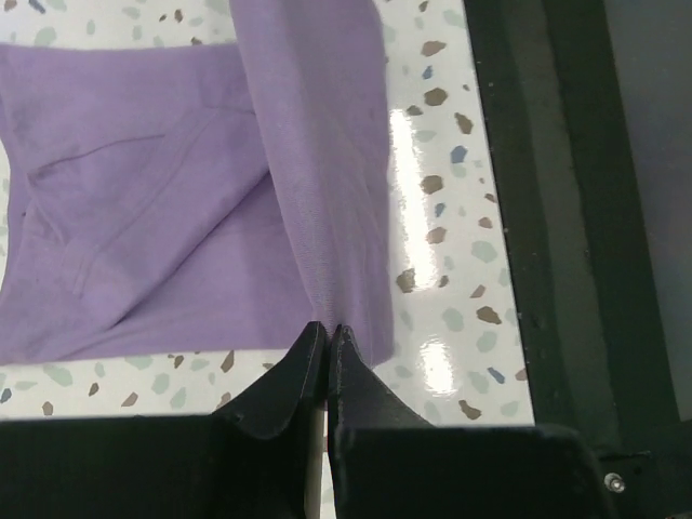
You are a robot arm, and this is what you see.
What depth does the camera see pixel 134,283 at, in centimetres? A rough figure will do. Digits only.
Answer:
31
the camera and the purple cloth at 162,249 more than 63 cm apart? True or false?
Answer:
false
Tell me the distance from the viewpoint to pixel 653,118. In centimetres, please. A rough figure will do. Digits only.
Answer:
33
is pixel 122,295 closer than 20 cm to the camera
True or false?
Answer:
false
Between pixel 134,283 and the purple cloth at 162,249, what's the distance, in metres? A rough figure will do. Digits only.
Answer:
0.03
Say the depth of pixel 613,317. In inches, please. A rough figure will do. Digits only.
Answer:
13
